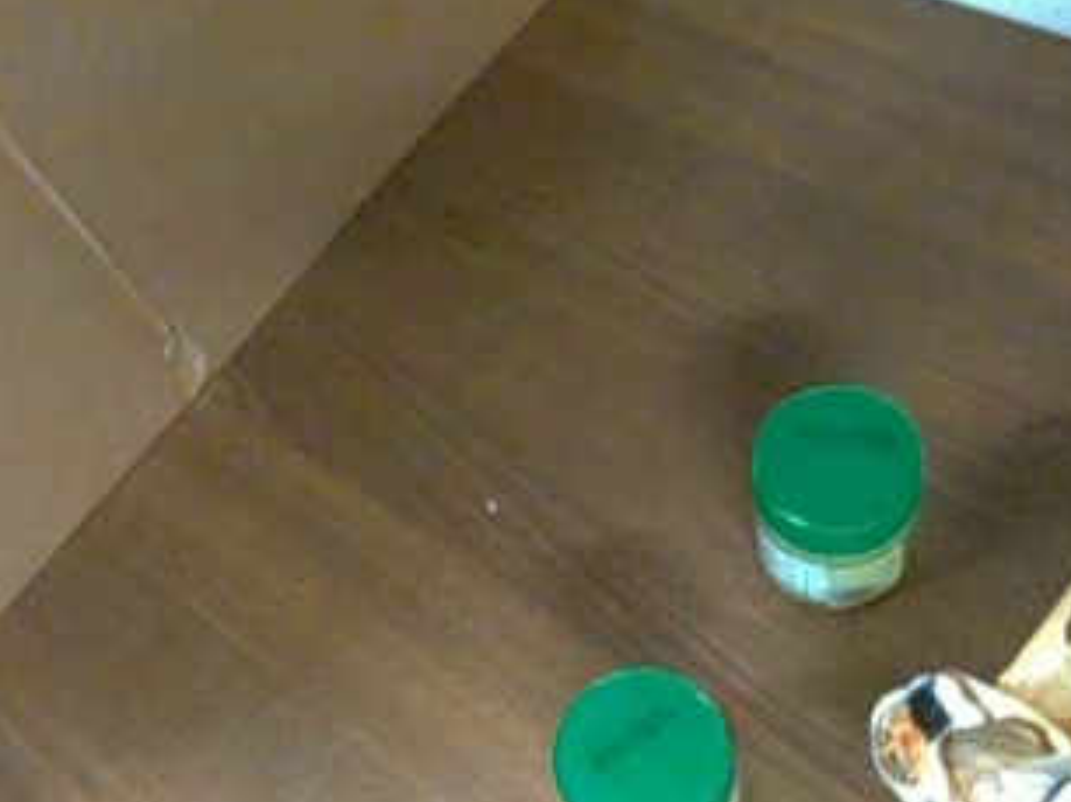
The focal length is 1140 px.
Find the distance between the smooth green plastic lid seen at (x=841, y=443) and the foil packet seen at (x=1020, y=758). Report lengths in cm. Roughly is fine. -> 14 cm
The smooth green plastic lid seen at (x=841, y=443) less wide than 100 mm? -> yes
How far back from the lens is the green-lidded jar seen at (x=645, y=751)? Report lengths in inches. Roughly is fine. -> 16 in
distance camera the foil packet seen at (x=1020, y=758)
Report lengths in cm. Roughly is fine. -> 41 cm
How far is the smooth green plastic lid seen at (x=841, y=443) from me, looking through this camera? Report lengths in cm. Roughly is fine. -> 45 cm
